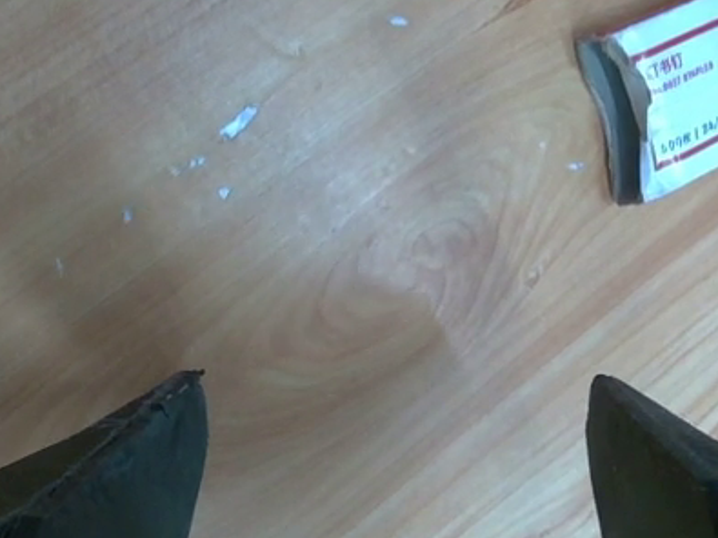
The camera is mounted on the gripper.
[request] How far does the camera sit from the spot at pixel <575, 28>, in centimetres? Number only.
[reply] 17.4
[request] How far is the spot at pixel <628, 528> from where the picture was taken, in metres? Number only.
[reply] 0.119
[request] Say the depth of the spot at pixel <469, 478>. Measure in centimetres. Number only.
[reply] 18.4
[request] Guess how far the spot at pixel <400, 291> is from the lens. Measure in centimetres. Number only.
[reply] 16.9
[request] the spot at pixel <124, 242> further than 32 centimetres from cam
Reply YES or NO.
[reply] NO
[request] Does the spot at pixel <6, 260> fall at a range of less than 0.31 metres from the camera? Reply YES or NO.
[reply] YES
